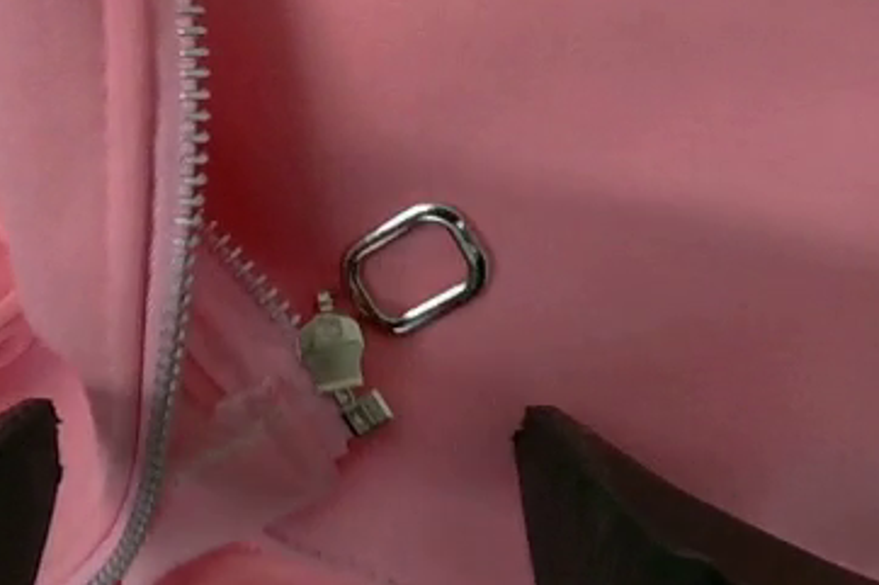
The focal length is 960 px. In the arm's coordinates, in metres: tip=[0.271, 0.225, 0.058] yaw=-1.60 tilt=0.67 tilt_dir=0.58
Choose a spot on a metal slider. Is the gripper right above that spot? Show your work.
Metal slider: pixel (338, 353)
Going straight down, the gripper lands at: (285, 423)
Offset right in the picture ≈ 0.005 m
Offset up in the picture ≈ 0.010 m
Picture right, in the arm's axes = (cos(yaw), sin(yaw)) = (cos(-1.60), sin(-1.60)) = (-0.029, -1.000)
Picture up, in the arm's axes = (-sin(yaw), cos(yaw)) = (1.000, -0.029)
Move = offset right · picture right + offset up · picture up = 0.005 · (-0.029, -1.000) + 0.010 · (1.000, -0.029) = (0.010, -0.005) m
Goal = tip + move = (0.271, 0.225) + (0.010, -0.005) = (0.281, 0.220) m
Length of the move = √(0.010² + (-0.005)²) = 0.011 m
Lined up (within 0.02 m)? 0.011 < 0.02, so yes
